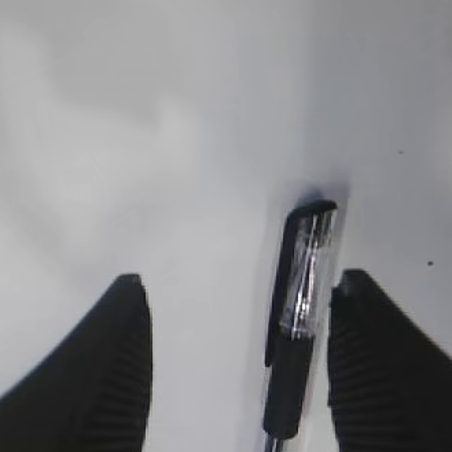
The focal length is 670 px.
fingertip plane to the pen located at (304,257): 4.9cm
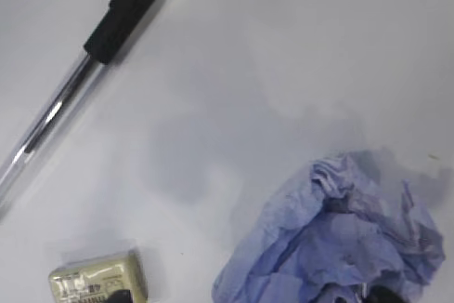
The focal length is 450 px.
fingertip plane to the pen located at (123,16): 7.2cm
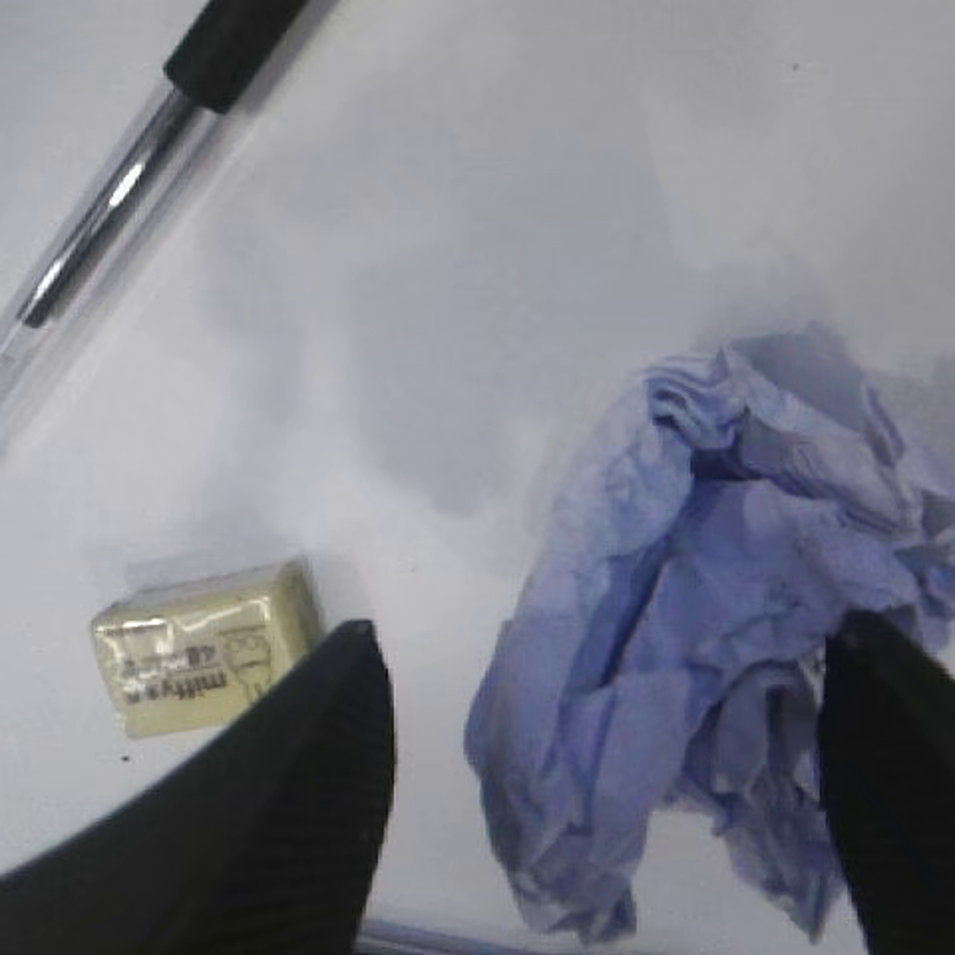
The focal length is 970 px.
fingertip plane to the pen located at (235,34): 5.0cm
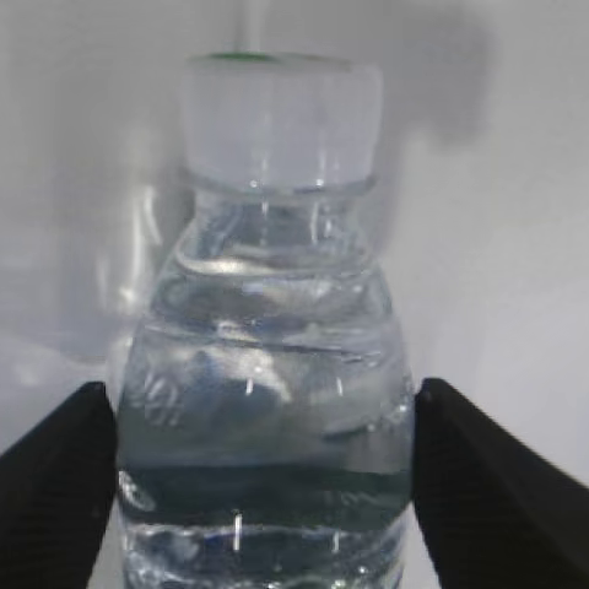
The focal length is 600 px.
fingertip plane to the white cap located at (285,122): 2.5cm
